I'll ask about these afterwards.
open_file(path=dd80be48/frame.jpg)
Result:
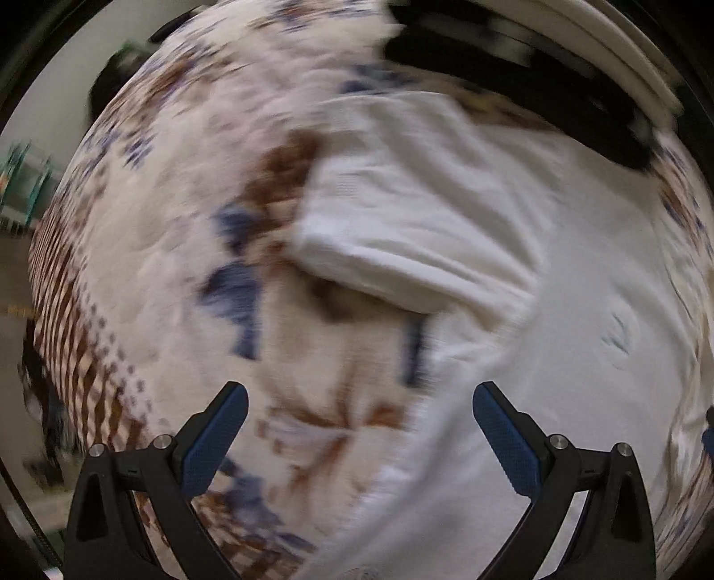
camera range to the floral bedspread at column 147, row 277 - 207 mm
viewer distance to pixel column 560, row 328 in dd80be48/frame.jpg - 144 mm
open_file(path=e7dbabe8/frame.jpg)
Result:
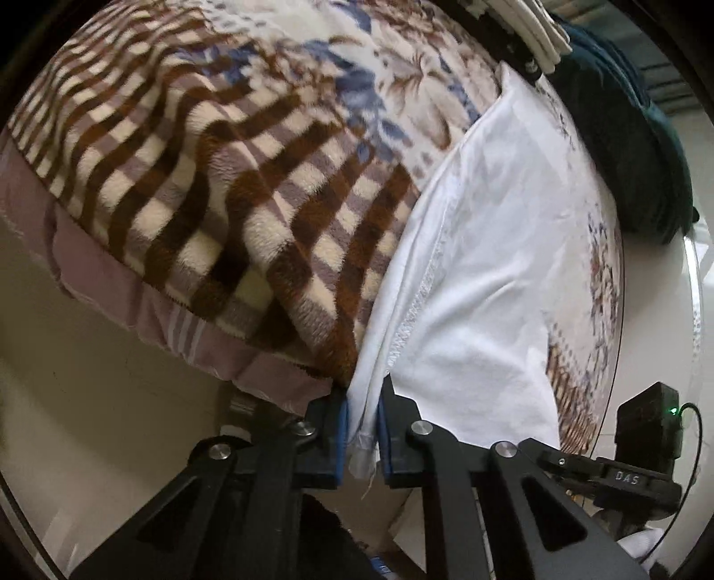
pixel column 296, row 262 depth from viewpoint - 108 mm
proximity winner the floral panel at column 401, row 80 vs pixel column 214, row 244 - pixel column 214, row 244
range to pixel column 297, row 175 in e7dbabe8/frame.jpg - 134 mm
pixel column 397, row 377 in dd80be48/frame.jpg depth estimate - 157 mm
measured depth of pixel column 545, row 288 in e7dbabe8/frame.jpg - 245 mm
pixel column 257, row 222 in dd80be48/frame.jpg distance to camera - 193 mm
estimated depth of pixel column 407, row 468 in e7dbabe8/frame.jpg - 65 mm
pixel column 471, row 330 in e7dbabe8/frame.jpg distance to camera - 188 mm
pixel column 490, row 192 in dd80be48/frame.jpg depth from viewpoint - 174 mm
